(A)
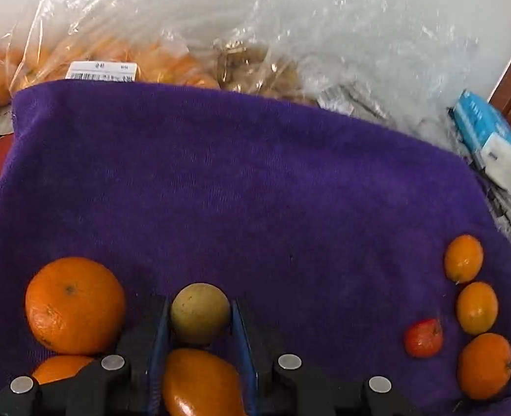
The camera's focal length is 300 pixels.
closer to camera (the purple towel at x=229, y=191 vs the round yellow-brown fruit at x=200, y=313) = The round yellow-brown fruit.
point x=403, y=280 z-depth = 17cm.
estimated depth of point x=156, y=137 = 17cm.
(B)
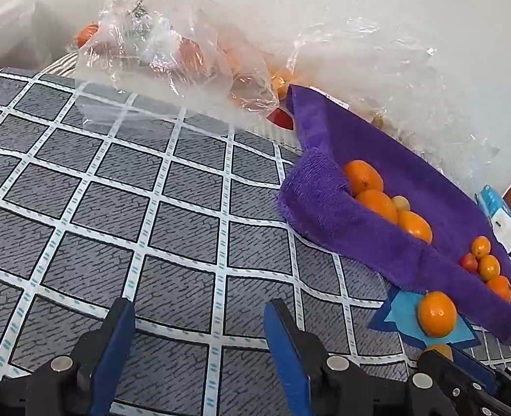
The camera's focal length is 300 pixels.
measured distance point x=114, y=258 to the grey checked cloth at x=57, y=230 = 3cm.
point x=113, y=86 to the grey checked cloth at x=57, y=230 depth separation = 9cm.
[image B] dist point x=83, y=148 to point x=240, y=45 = 23cm.
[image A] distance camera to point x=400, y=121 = 24cm.
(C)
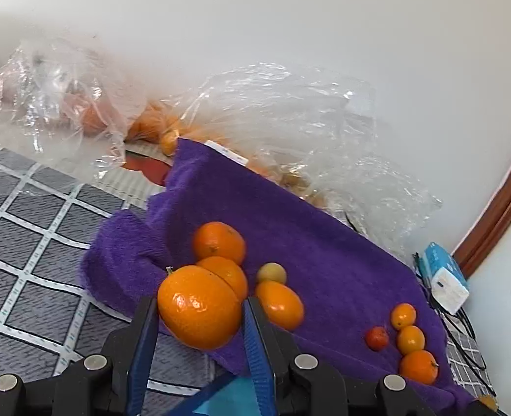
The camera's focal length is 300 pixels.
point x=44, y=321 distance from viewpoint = 12cm.
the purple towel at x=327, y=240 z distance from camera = 36cm.
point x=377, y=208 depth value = 46cm.
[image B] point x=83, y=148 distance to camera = 17cm.
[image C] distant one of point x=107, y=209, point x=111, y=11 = Point x=111, y=11.
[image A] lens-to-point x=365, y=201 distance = 20cm.
